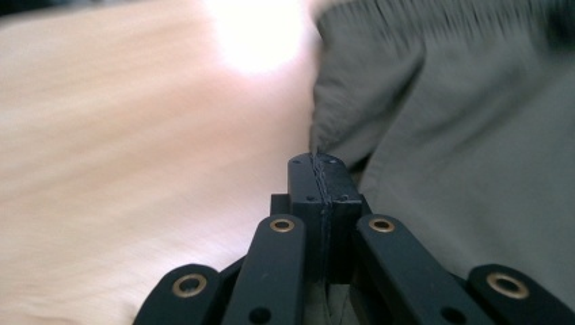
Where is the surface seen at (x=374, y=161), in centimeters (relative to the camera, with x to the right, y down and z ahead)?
(4.3, 0.0, 14.5)

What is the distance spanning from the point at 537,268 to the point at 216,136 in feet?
0.50

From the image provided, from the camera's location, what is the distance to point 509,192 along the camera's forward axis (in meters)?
0.14

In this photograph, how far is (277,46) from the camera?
0.639ft

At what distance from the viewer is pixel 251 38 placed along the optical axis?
198 millimetres

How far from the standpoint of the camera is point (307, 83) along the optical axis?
18.1cm

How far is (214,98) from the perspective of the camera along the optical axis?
17.2 cm

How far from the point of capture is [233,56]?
189mm

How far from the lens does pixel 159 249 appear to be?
0.13 meters

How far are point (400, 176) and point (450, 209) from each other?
26mm

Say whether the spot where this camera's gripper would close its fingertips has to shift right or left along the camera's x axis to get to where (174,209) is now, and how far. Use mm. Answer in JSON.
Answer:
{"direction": "left", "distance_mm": 63}

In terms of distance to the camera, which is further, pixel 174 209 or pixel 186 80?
pixel 186 80

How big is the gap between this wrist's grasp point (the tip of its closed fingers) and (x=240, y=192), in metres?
0.04

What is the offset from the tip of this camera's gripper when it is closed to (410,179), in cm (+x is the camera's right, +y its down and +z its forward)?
(5.0, 0.1, 2.9)

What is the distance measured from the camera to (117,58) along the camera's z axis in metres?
0.18

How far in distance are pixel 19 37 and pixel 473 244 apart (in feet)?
0.93

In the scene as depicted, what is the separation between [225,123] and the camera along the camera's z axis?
6.44 inches

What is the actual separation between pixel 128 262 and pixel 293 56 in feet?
0.49

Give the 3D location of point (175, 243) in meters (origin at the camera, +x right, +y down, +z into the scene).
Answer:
(-0.050, 0.036, 0.132)

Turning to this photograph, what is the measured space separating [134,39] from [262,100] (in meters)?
0.10

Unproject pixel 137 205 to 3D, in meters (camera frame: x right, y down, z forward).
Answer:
(-0.071, 0.020, 0.139)

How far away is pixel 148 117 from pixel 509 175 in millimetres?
192

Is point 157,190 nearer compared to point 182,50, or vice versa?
point 157,190

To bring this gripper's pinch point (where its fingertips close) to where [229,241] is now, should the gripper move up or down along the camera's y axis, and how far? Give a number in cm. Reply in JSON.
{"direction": "down", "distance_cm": 2.8}
